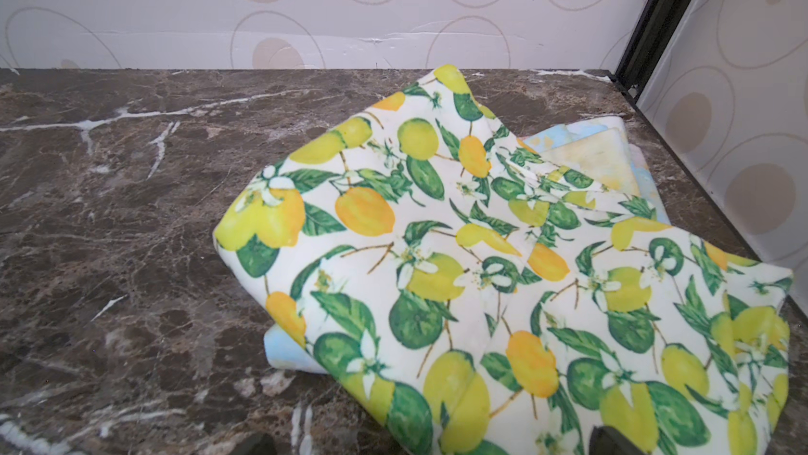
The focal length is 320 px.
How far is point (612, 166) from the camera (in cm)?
21.7
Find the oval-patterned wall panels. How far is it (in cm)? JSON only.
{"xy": [772, 125], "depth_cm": 27.2}
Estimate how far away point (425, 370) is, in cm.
10.8
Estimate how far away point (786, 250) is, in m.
0.265
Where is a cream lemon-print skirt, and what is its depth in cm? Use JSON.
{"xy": [497, 275], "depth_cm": 13.8}
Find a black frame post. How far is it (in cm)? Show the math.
Location: (642, 40)
Endpoints: (637, 22), (670, 40)
Span in pixels = sqrt((670 - 637)**2 + (40 - 22)**2) = 38 px
Physical span ~ 4.0 cm
Distance from the camera = focal length * physical span / span in pixels = 320 * 4.0 / 38 = 33.7 cm
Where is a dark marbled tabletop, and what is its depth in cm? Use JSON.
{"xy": [97, 226], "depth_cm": 21.1}
